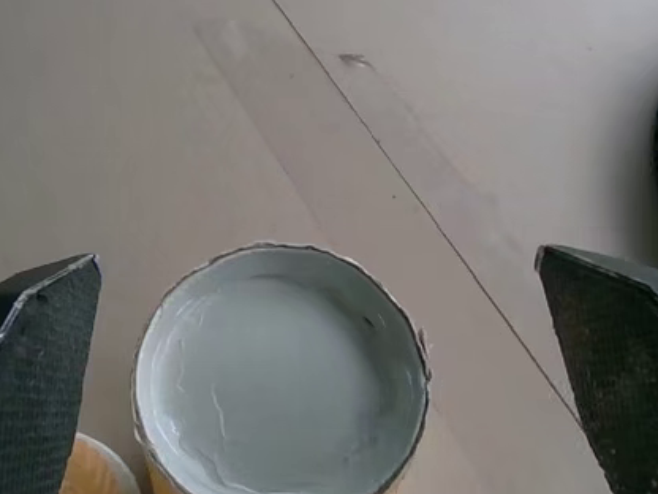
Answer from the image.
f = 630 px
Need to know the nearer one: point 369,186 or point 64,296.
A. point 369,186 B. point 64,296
B. point 64,296
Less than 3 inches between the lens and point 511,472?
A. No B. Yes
A. No
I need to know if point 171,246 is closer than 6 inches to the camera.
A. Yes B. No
B. No
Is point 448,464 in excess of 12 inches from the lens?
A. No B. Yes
A. No
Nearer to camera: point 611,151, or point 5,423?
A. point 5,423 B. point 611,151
A. point 5,423
